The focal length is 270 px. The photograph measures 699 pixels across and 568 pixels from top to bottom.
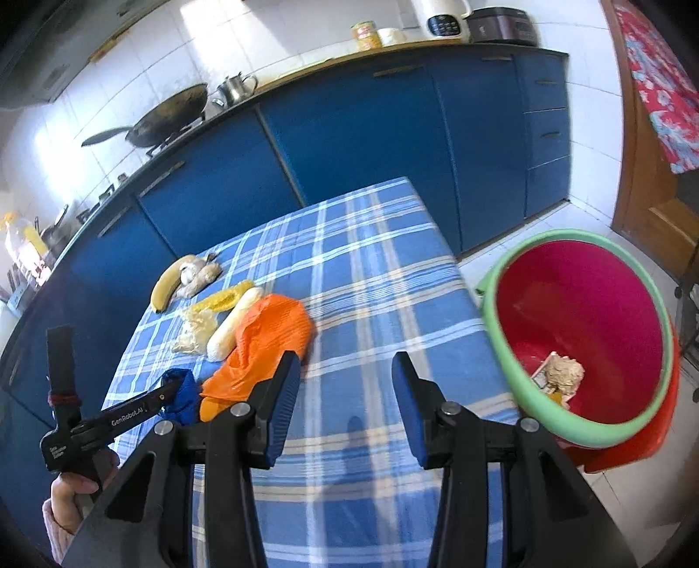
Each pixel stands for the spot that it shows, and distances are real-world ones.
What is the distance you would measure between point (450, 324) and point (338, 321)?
101 mm

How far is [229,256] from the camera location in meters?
0.44

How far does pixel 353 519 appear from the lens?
0.12m

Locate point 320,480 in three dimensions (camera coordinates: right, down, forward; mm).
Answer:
(-19, 131, 149)

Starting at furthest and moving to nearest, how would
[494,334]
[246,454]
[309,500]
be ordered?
[494,334]
[309,500]
[246,454]

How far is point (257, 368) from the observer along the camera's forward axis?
20.1 centimetres

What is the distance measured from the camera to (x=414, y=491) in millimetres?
127

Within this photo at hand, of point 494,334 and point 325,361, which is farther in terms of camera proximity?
point 325,361

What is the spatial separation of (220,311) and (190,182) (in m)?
0.45

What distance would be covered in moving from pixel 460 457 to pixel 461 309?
0.557ft

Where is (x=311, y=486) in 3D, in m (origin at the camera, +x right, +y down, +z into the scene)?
(-0.025, 0.136, 0.147)

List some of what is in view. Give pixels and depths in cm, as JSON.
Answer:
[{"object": "orange bag", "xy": [262, 345], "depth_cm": 21.9}, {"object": "wok", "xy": [170, 116], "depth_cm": 53.0}]

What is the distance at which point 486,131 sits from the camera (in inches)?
26.54

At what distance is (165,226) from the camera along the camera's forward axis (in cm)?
57.6

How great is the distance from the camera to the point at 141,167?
465 mm

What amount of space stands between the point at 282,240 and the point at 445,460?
0.38 metres

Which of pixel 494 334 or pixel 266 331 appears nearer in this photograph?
pixel 494 334

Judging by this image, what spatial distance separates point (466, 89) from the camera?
1.879 feet
